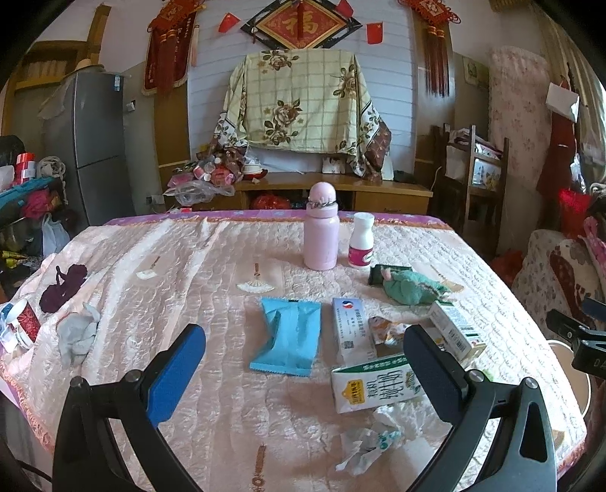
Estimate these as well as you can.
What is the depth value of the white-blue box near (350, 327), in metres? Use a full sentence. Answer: In camera coordinates, the white-blue box near (350, 327) has a depth of 0.30 m.
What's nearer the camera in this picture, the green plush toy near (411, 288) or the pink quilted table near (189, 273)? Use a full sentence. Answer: Checking the green plush toy near (411, 288) against the pink quilted table near (189, 273), the one with less depth is the green plush toy.
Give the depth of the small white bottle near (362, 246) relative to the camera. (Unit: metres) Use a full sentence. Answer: In camera coordinates, the small white bottle near (362, 246) has a depth of 0.44 m.
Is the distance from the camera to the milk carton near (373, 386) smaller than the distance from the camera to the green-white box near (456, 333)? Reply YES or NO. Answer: YES.
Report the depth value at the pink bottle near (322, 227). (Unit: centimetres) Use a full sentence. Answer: From the lens, the pink bottle near (322, 227) is about 41 cm away.
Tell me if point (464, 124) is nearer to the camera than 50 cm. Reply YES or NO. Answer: NO.
